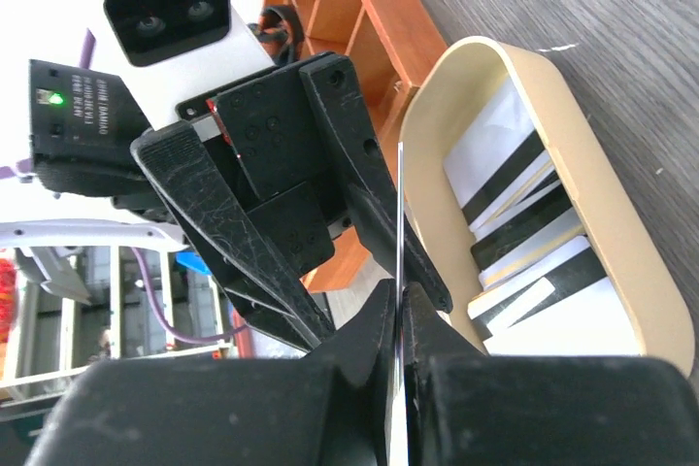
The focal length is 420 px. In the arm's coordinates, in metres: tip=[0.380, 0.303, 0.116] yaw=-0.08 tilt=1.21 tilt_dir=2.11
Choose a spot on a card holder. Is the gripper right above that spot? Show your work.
Card holder: at (627, 313)
Spot straight below the gripper: (528, 277)
Gap right in the image ≈ 0.051 m
Gap up in the image ≈ -0.007 m
Image right, in the arm's axes = (cos(yaw), sin(yaw)) = (cos(-0.08), sin(-0.08)) = (0.997, -0.080)
Image up, in the arm's axes = (-sin(yaw), cos(yaw)) = (0.080, 0.997)
Move = gap right * image right + gap up * image up = 0.051 * (0.997, -0.080) + (-0.007) * (0.080, 0.997) = (0.050, -0.011) m
New position = tip + move = (0.380, 0.303) + (0.050, -0.011) = (0.430, 0.292) m
Length of the move = sqrt(0.050^2 + (-0.011)^2) = 0.051 m
Lined up (within 0.02 m)? 0.051 >= 0.02, so no
